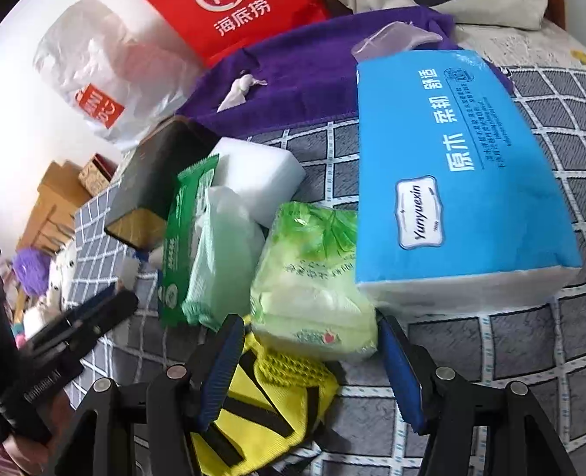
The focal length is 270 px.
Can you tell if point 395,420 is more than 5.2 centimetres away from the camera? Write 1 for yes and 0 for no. 1
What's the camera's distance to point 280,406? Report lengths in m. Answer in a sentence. From the lens, point 280,406 is about 0.107 metres away.
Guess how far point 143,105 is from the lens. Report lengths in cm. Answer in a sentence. Measured from the camera, point 143,105 is 37.5 centimetres away.
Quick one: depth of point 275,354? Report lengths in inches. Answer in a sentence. The distance from the camera to point 275,354 is 4.7 inches.
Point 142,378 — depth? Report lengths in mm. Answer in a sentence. From where the picture was taken, point 142,378 is about 183 millimetres away.
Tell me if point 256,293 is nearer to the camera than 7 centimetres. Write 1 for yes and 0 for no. 0
